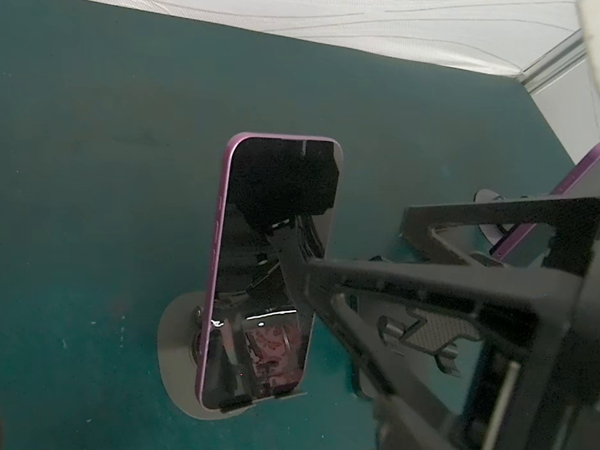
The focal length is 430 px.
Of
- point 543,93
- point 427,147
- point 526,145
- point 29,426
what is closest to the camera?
point 29,426

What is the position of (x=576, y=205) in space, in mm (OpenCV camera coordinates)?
(109, -9, 212)

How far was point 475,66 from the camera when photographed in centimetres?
75.8

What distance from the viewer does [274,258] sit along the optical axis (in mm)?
237

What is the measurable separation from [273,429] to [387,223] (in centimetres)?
23.7

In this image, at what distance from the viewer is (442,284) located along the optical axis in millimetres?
132

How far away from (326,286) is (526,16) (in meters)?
0.69

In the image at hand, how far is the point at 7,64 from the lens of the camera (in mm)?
306

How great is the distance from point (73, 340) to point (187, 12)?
0.36 meters

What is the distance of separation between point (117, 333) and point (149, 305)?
30mm

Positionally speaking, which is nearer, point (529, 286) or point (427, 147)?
point (529, 286)

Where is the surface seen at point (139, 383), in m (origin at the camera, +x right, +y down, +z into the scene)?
(-0.107, 0.099, 0.279)

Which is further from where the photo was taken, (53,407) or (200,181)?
(200,181)

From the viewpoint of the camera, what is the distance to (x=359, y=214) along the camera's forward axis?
0.47 m

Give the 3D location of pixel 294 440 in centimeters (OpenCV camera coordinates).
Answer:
(-0.8, 14.2, 32.9)

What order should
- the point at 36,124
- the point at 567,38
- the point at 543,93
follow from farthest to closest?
the point at 543,93
the point at 567,38
the point at 36,124

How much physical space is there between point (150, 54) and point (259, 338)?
294mm

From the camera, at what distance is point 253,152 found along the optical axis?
208 mm

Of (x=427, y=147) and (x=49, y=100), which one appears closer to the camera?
(x=49, y=100)

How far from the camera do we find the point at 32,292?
0.26m

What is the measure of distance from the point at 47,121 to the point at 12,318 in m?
0.15

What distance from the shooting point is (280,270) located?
242 mm

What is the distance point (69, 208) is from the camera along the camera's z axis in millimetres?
293
